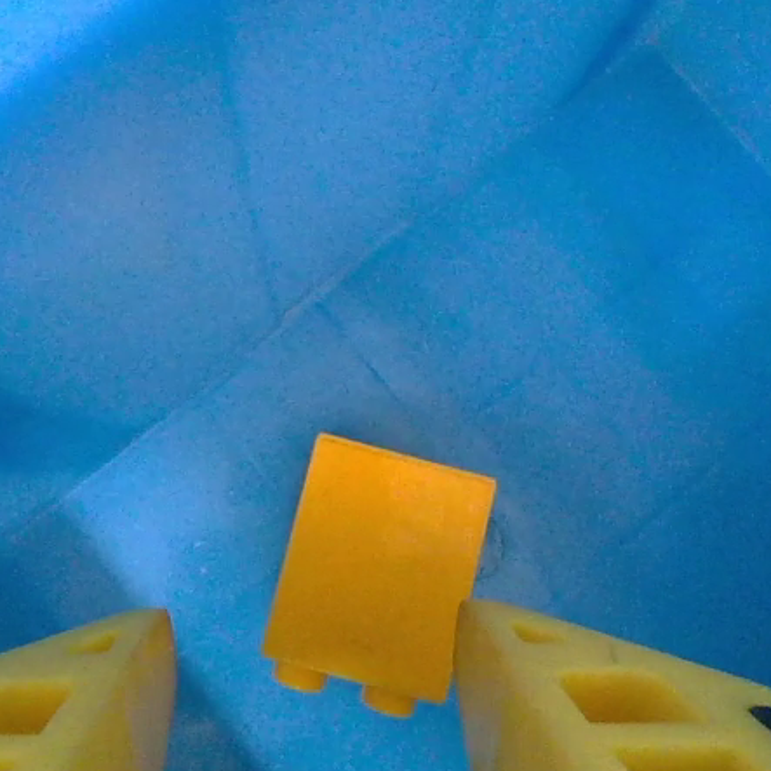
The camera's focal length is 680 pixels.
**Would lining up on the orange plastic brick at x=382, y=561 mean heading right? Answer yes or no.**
Yes

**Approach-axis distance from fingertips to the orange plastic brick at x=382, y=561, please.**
2.1 centimeters

